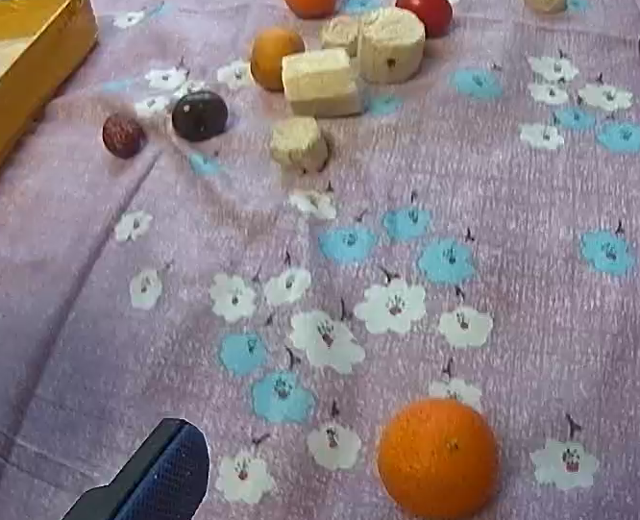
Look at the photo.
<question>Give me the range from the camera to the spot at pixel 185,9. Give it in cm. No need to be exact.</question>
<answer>38 cm from the camera.</answer>
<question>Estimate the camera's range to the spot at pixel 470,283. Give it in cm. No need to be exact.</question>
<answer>I'd estimate 21 cm.</answer>
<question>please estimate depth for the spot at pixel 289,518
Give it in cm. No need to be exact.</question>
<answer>Looks like 17 cm.</answer>
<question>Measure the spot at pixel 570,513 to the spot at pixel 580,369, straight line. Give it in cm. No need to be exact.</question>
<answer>5 cm or so.</answer>
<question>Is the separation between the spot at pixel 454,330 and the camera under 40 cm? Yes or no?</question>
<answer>Yes.</answer>
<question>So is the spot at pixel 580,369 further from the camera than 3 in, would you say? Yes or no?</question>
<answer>Yes.</answer>
